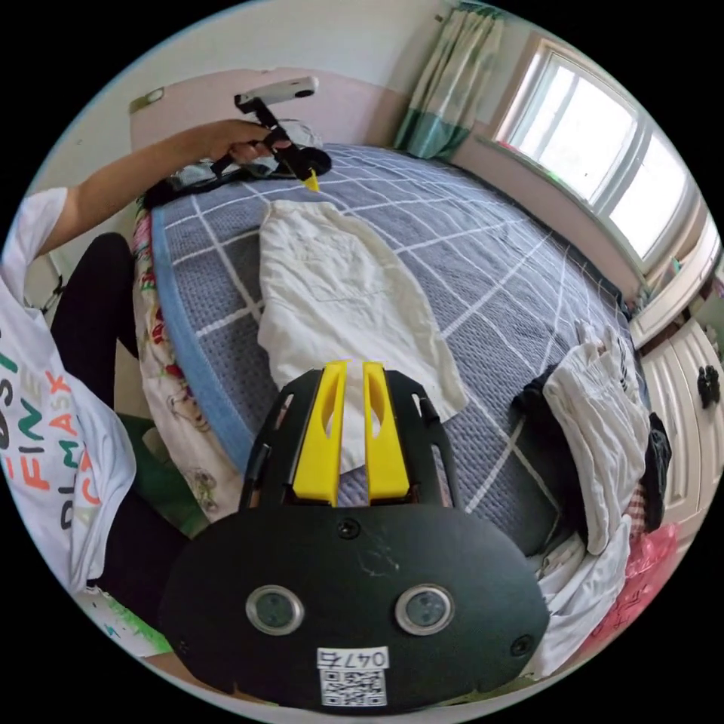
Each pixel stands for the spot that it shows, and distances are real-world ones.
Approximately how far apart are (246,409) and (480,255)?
60.3 centimetres

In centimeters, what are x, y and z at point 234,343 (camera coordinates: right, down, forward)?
(-14.7, -2.8, 21.7)

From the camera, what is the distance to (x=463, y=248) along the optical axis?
44.5cm

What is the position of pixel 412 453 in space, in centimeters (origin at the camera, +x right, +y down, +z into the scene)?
(1.8, 3.0, 7.0)

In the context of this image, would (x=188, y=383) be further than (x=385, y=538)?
Yes

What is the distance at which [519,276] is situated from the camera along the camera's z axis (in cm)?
45.9

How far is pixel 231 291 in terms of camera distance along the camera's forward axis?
0.24 metres

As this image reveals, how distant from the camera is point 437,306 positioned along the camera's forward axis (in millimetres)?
323

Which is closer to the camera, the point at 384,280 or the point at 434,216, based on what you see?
the point at 384,280

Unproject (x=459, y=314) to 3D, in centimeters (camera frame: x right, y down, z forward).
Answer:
(16.5, -9.1, 32.6)

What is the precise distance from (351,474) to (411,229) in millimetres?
500

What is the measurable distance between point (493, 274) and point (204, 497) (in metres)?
0.66

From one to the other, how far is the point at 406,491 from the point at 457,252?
1.722ft

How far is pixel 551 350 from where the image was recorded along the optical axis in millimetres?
346

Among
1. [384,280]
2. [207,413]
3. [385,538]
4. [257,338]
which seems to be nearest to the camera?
[385,538]

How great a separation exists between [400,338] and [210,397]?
0.23 metres

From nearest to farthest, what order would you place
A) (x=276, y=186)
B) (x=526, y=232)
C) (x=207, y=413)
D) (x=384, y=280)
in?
(x=207, y=413)
(x=384, y=280)
(x=276, y=186)
(x=526, y=232)

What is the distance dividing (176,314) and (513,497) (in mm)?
511

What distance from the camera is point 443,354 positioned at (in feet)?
0.86

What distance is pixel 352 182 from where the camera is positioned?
1.650ft

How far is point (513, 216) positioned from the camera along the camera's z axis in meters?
0.84

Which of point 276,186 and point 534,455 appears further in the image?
point 276,186

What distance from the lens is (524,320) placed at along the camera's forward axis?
1.196 feet
